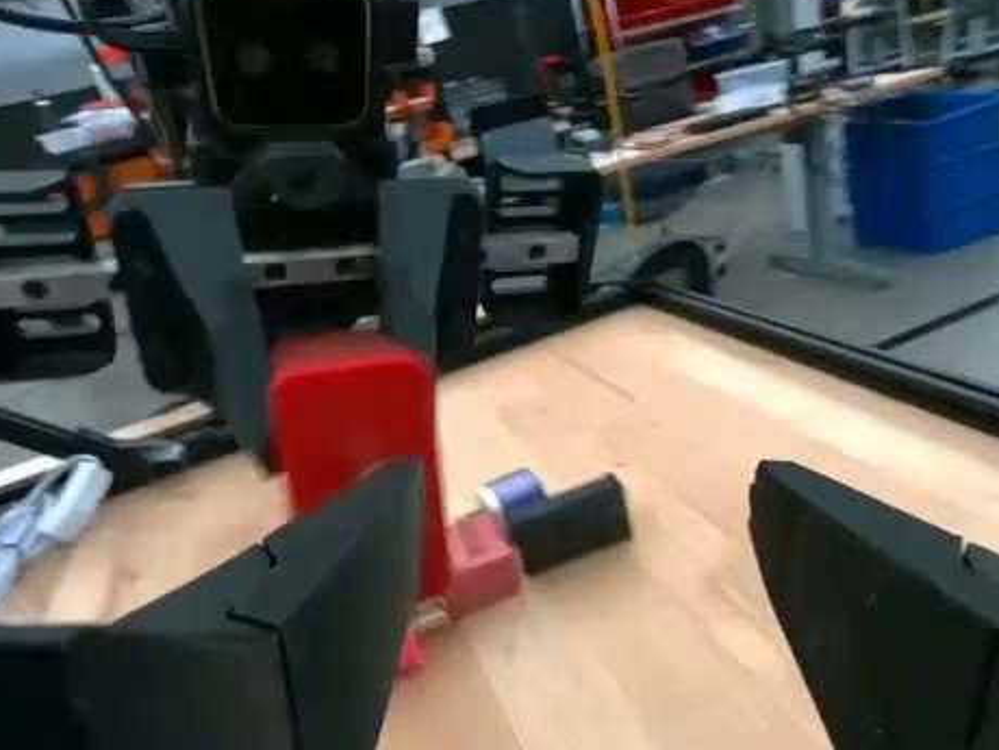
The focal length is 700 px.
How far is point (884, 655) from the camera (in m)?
0.072
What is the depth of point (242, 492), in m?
0.543
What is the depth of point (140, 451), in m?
0.588
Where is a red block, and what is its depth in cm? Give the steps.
Location: (485, 564)
Edges: (483, 511), (483, 607)
Apparent size = 607 − 511 = 96 px
True size ≈ 5.0 cm
Distance from the camera = focal length × true size / apparent size = 700 × 5.0 / 96 = 36.5 cm
